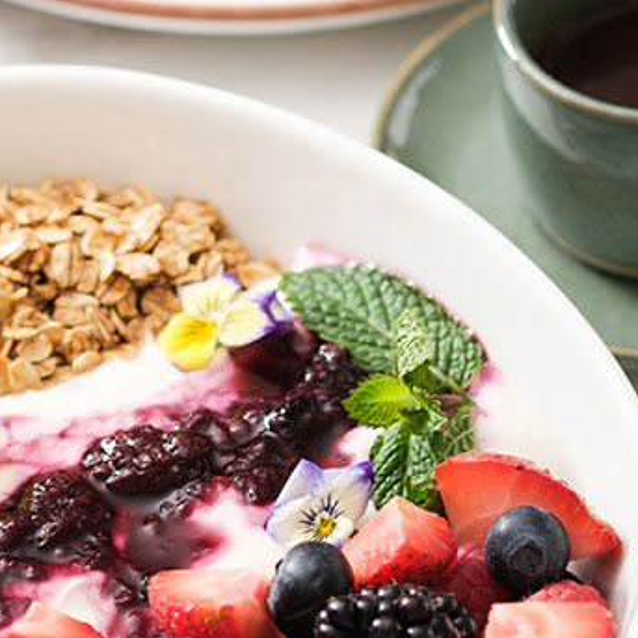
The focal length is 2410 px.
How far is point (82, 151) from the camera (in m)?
0.482
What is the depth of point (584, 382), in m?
0.416
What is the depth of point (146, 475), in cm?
42.4
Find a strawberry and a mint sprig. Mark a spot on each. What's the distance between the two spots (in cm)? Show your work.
Strawberry: pixel (514, 488), depth ≈ 40.2 cm
Mint sprig: pixel (397, 371), depth ≈ 43.2 cm
Offset across the image ≈ 2.6 cm
Depth offset = 43.2 - 40.2 = 3.0 cm
Distance = √(offset across the image² + depth offset²) = √(2.6² + 3.0²) = 4.0 cm
